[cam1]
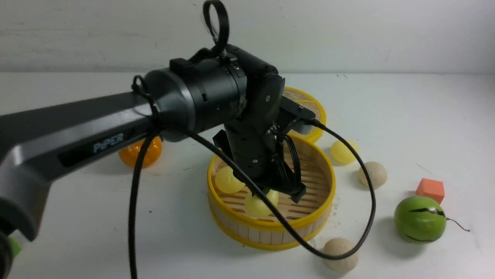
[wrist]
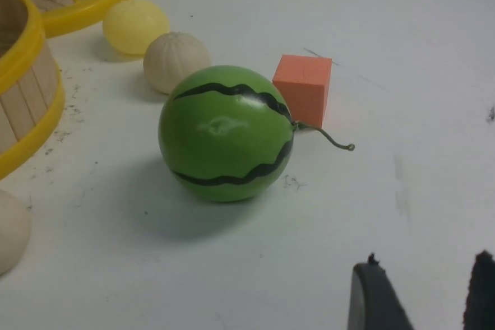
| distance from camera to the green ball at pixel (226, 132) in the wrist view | 247 millimeters |
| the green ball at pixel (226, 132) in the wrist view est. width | 69 millimeters |
